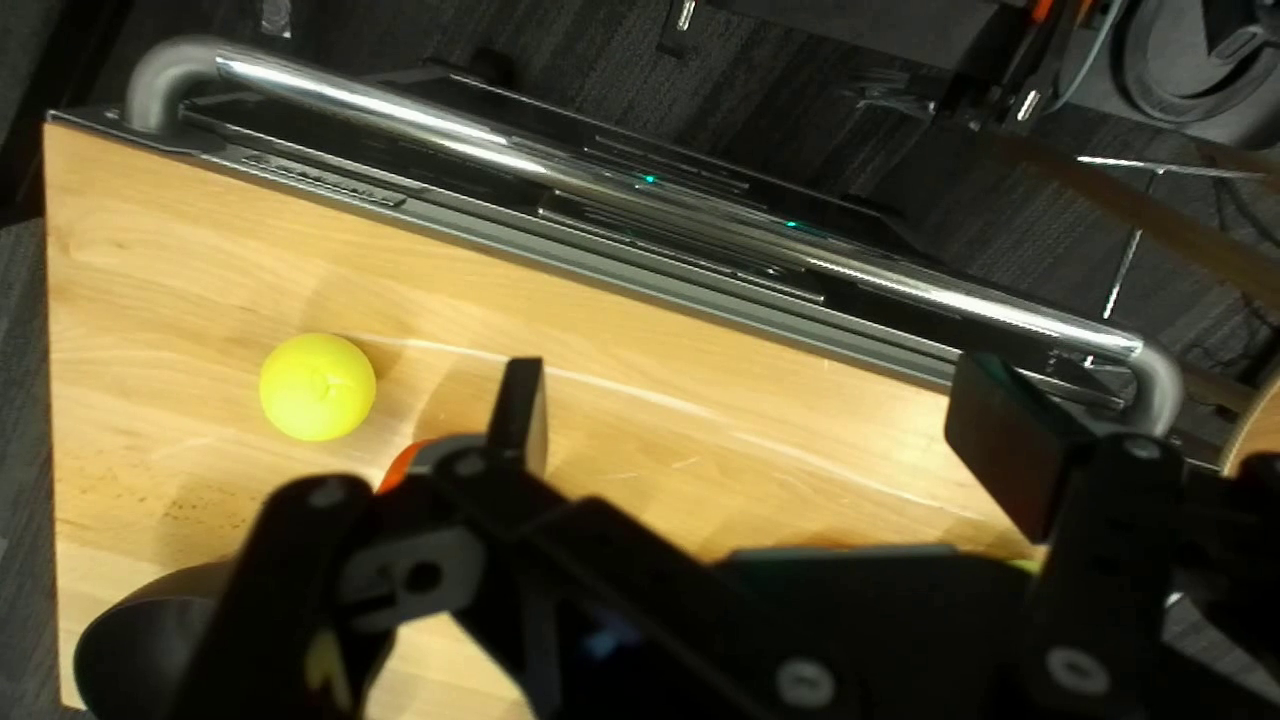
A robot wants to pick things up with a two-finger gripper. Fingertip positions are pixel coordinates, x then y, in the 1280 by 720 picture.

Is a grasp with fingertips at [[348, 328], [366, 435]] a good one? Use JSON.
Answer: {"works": true}

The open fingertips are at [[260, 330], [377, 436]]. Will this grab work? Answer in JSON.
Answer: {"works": true}

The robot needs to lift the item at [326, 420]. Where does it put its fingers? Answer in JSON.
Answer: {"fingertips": [[268, 328], [378, 430]]}

